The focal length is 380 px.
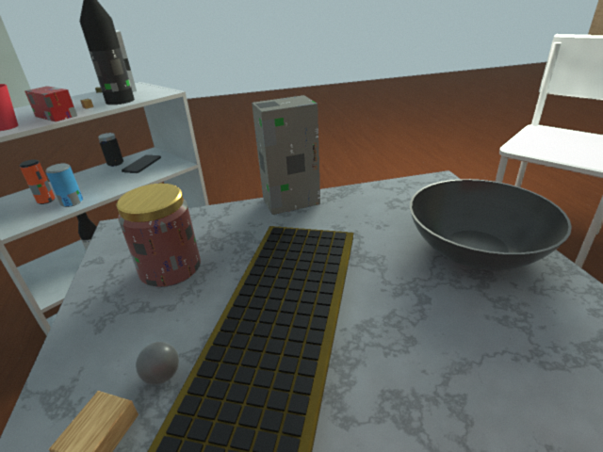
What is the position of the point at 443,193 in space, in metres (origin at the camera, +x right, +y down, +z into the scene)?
(0.217, -0.050, 0.584)

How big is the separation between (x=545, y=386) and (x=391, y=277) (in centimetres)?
19.6

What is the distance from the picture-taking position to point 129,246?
472mm

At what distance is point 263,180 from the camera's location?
650 mm

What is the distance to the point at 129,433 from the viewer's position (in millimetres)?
336

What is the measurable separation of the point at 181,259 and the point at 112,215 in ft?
6.59

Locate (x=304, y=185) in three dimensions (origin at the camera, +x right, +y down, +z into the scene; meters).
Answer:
(0.005, -0.067, 0.637)

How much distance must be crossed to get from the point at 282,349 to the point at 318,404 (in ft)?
0.23

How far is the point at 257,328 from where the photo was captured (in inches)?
16.14

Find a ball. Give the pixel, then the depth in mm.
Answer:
(157, 363), 357 mm

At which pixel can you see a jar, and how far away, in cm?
[159, 234], 45.5 cm

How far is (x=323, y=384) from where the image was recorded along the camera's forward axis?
35.4 centimetres

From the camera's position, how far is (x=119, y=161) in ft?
4.79

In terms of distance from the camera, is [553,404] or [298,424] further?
[553,404]

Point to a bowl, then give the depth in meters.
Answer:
[488, 223], 0.570 meters

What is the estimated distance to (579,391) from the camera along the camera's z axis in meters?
0.35

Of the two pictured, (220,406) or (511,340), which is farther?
(511,340)

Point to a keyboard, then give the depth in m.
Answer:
(266,351), 0.384 m

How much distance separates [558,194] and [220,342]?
2.38 metres

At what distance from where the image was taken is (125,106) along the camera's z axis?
3.857 ft
